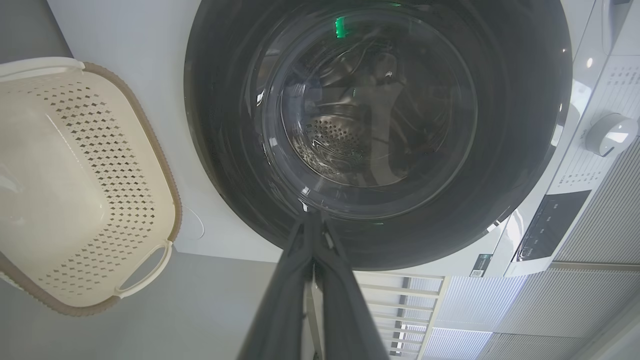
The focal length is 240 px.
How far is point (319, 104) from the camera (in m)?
0.351
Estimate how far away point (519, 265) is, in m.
0.412
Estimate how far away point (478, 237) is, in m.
0.339
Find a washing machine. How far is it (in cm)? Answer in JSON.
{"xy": [414, 116], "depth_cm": 33.9}
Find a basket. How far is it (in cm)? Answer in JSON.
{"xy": [90, 200], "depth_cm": 38.9}
